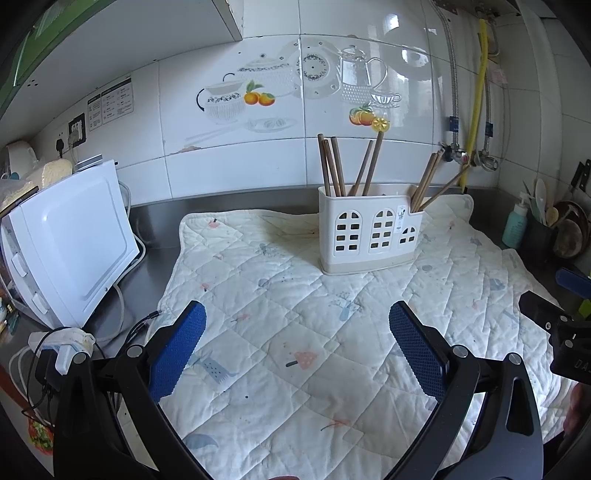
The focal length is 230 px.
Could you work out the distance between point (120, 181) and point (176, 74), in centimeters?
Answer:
31 cm.
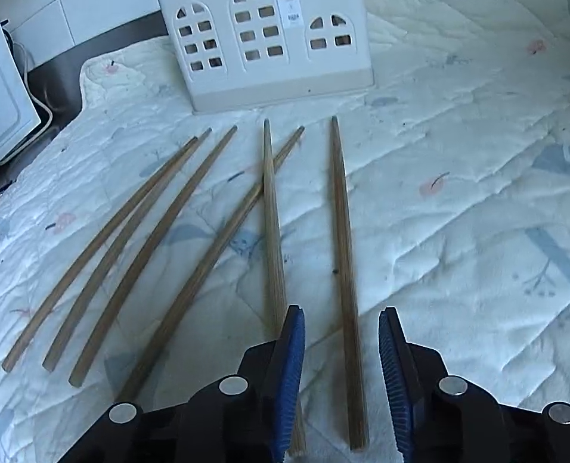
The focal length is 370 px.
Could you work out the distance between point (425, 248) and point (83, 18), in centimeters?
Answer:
67 cm.
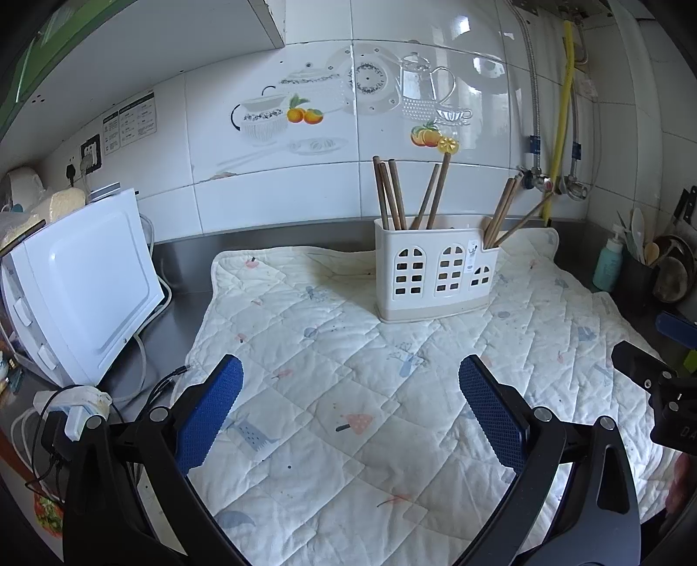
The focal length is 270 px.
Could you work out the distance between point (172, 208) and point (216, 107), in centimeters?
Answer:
23 cm.
